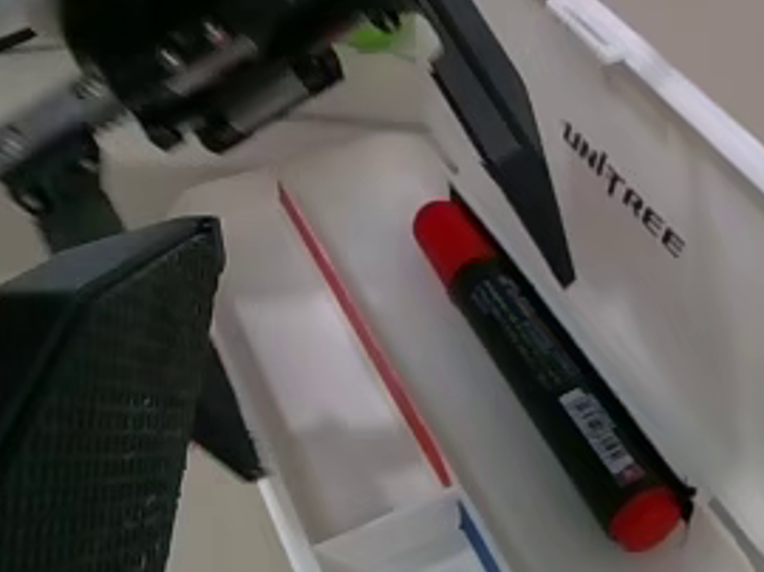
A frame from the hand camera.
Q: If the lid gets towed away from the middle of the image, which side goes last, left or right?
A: left
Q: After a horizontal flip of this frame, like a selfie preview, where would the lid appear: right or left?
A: left
